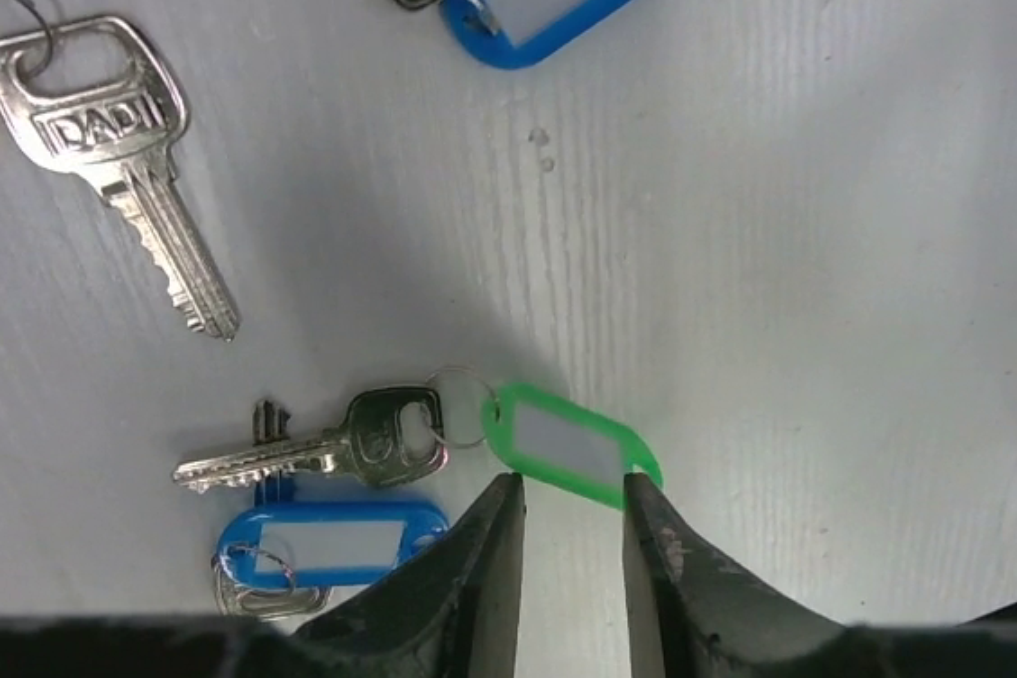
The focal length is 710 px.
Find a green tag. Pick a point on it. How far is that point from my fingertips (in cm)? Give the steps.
Where the fingertips would meet: pixel (569, 486), depth ≈ 14.9 cm
Green tag: pixel (570, 440), depth ≈ 15.5 cm
Ahead = object depth − fingertip depth = 15.5 − 14.9 = 0.6 cm
Right of the fingertips ≈ 0.0 cm
Down from the fingertips ≈ -0.9 cm
Straight-line distance = √(ahead² + right² + down²) = √(0.6² + 0.0² + (-0.9)²) = 1.1 cm
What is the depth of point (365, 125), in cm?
12.3
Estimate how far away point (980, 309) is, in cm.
19.2
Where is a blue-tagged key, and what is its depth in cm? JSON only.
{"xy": [327, 545], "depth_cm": 14.9}
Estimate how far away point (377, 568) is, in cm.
15.4
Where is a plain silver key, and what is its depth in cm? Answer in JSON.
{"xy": [123, 166], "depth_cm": 11.2}
